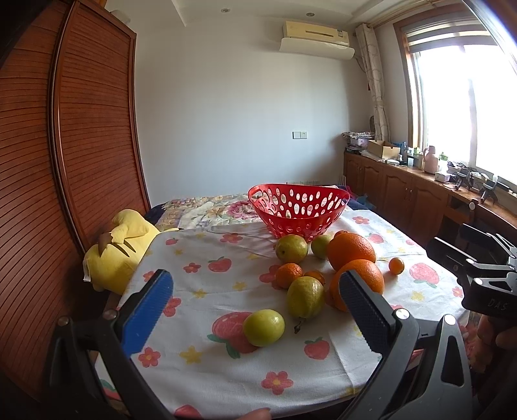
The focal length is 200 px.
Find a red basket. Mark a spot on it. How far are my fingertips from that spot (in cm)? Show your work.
Where the fingertips would meet: pixel (257, 266), depth ≈ 13.1 cm
Red basket: pixel (304, 210), depth ≈ 56.6 cm
Ahead = object depth - fingertip depth = 56.6 - 13.1 = 43.5 cm
Right of the fingertips ≈ 13.6 cm
Down from the fingertips ≈ -4.6 cm
Straight-line distance = √(ahead² + right² + down²) = √(43.5² + 13.6² + (-4.6)²) = 45.8 cm
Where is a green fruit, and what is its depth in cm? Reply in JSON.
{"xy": [264, 325], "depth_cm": 21.1}
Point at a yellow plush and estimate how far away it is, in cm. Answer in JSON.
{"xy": [110, 263], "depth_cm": 47.7}
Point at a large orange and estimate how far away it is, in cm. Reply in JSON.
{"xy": [347, 247], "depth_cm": 30.8}
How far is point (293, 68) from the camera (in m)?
1.764
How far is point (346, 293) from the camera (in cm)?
9.7
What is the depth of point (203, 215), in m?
1.262
